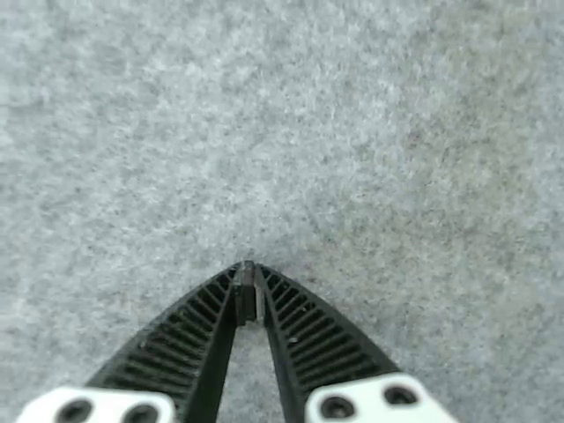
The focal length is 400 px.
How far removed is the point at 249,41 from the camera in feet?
0.388

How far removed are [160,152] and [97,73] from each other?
0.028 meters

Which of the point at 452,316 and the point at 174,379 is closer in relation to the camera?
the point at 174,379

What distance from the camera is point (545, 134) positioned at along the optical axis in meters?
0.128

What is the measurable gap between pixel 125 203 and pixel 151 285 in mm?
26

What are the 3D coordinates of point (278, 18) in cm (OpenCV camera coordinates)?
(0.1, -5.5, 11.8)

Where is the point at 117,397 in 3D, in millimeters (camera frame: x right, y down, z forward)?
(-28, 34, 72)

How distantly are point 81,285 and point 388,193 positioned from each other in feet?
0.322

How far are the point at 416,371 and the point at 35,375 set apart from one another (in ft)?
0.395

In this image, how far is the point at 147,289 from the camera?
123 millimetres

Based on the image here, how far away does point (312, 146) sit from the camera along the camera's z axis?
12.3 centimetres

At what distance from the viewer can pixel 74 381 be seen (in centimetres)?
12.5

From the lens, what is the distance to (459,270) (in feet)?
0.428

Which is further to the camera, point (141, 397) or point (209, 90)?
point (209, 90)

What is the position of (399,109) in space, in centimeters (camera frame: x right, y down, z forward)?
(3.9, -3.0, 12.4)

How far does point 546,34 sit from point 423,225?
7.1cm

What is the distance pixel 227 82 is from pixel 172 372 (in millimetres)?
80

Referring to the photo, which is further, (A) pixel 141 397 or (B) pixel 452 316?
(B) pixel 452 316

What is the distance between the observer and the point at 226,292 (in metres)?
0.110

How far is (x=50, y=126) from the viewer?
0.384 ft

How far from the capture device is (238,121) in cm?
12.0
